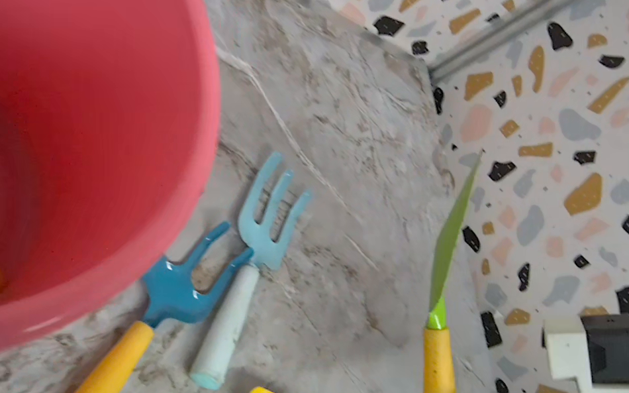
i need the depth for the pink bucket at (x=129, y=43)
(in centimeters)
The depth is 21.4 centimeters.
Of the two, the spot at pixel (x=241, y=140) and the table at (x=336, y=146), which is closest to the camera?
The spot at pixel (x=241, y=140) is the nearer one.
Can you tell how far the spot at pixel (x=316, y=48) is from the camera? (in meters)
Roughly 0.572 meters.
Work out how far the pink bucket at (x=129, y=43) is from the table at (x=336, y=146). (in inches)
approx 13.9 inches
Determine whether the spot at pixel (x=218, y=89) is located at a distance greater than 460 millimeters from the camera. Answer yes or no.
no
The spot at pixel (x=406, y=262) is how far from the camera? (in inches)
The depth is 23.2 inches.
